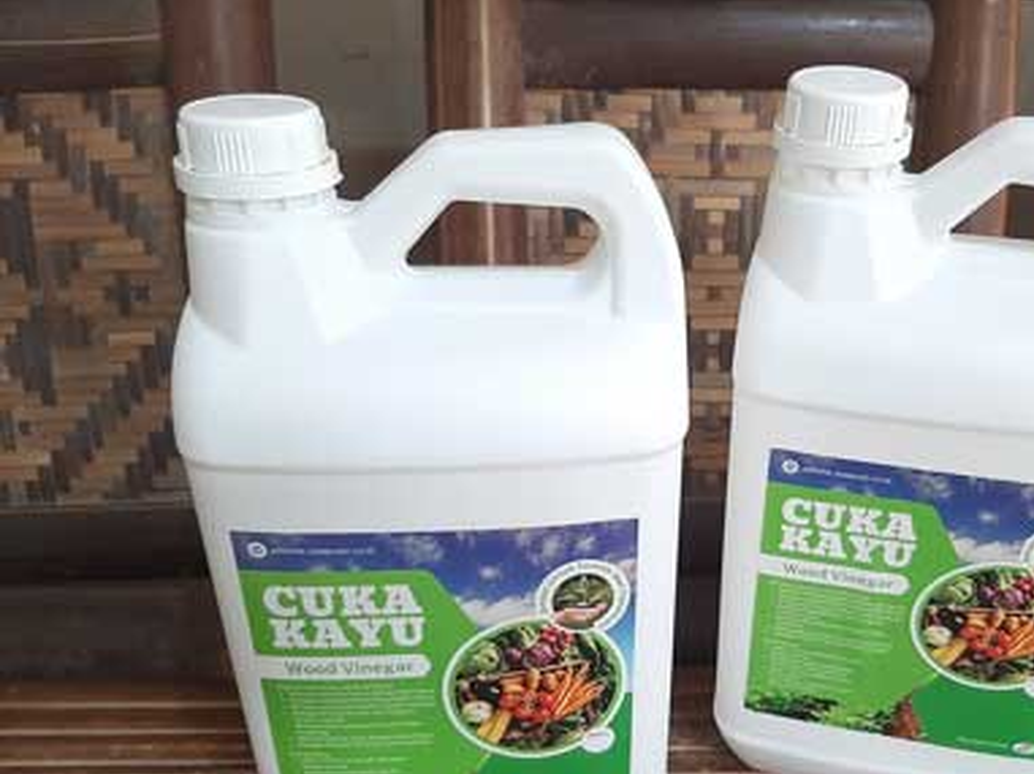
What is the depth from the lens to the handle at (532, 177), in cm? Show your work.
Edge pixels: (349, 216), (678, 248)
Actual span across the view ≈ 11.8 cm
Apparent span = √((678 − 349)² + (248 − 216)²) = 331 px
Focal length ≈ 1020 px
Depth = focal length × actual span ÷ apparent span = 1020 × 11.8 ÷ 331 = 36.4 cm
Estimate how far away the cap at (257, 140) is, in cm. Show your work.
Edge pixels: (173, 159), (338, 159)
Actual span across the view ≈ 5.6 cm
Apparent span = 338 − 173 = 165 px
Depth = focal length × actual span ÷ apparent span = 1020 × 5.6 ÷ 165 = 34.6 cm
